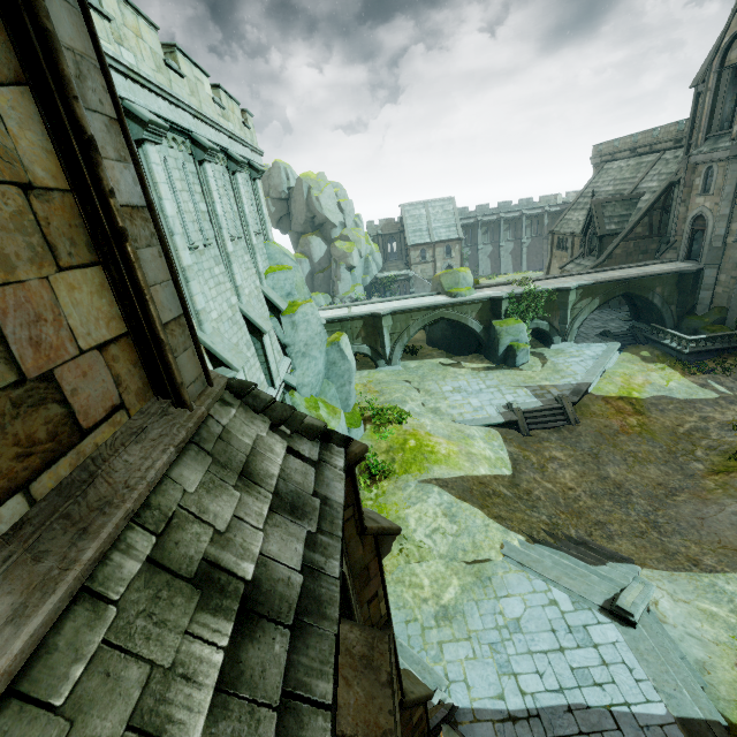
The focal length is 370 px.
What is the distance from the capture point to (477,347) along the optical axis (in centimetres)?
3114

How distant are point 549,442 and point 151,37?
2271 centimetres

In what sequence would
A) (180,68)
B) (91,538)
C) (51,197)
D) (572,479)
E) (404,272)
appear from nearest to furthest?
(91,538) → (51,197) → (180,68) → (572,479) → (404,272)

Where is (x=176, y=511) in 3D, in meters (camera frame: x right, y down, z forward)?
(-1.32, 0.99, 2.54)

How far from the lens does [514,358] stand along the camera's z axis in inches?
1090

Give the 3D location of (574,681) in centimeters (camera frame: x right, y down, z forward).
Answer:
(551, 838, 988)

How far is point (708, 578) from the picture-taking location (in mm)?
12648

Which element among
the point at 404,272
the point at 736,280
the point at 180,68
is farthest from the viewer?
the point at 404,272

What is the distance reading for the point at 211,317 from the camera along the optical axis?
10.5 m

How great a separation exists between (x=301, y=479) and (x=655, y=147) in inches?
1940

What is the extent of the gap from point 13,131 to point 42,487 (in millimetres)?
2036

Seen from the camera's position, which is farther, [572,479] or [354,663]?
[572,479]

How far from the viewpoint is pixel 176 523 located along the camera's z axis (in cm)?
248

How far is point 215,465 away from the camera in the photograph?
310 centimetres

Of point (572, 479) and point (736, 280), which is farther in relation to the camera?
point (736, 280)

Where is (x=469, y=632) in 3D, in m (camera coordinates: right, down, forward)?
(3.09, 8.11, 11.31)

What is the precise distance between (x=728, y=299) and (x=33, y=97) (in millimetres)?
38946

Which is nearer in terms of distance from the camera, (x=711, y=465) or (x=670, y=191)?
(x=711, y=465)

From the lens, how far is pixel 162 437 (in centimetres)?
287

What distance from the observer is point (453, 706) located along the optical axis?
31.6ft

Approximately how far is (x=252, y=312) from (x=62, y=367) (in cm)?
1125

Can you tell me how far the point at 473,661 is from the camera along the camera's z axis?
10594 mm

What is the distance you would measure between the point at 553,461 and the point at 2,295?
21.3 m
